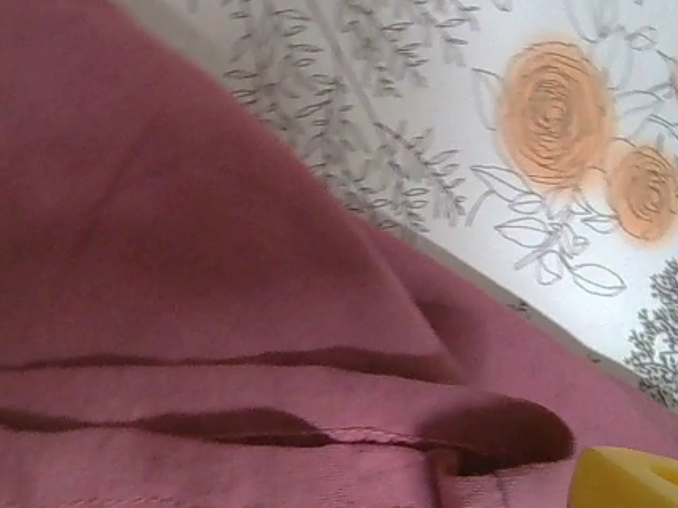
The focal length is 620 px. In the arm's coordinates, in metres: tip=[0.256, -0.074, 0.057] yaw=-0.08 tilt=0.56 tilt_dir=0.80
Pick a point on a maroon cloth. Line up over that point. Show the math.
Maroon cloth: pixel (31, 261)
Spot straight below the gripper: (211, 435)
Offset right in the picture ≈ -0.031 m
Offset up in the picture ≈ 0.034 m
Picture right, in the arm's axes = (cos(yaw), sin(yaw)) = (cos(-0.08), sin(-0.08)) = (0.997, -0.080)
Picture up, in the arm's axes = (-sin(yaw), cos(yaw)) = (0.080, 0.997)
Move = offset right · picture right + offset up · picture up = -0.031 · (0.997, -0.080) + 0.034 · (0.080, 0.997) = (-0.028, 0.036) m
Target = tip + move = (0.256, -0.074) + (-0.028, 0.036) = (0.228, -0.038) m
Distance to move = √((-0.028)² + 0.036²) = 0.046 m
Lined up already (within 0.02 m)? 0.046 ≥ 0.02, so no
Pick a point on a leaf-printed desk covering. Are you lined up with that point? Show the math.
Leaf-printed desk covering: pixel (502, 54)
Spot straight below the gripper: (211, 435)
Offset right in the picture ≈ 0.087 m
Offset up in the picture ≈ 0.083 m
Picture right, in the arm's axes = (cos(yaw), sin(yaw)) = (cos(-0.08), sin(-0.08)) = (0.997, -0.080)
Picture up, in the arm's axes = (-sin(yaw), cos(yaw)) = (0.080, 0.997)
Move = offset right · picture right + offset up · picture up = 0.087 · (0.997, -0.080) + 0.083 · (0.080, 0.997) = (0.093, 0.076) m
Target = tip + move = (0.256, -0.074) + (0.093, 0.076) = (0.349, 0.002) m
Distance to move = √(0.093² + 0.076²) = 0.120 m
Lined up (within 0.02 m)? 0.120 ≥ 0.02, so no
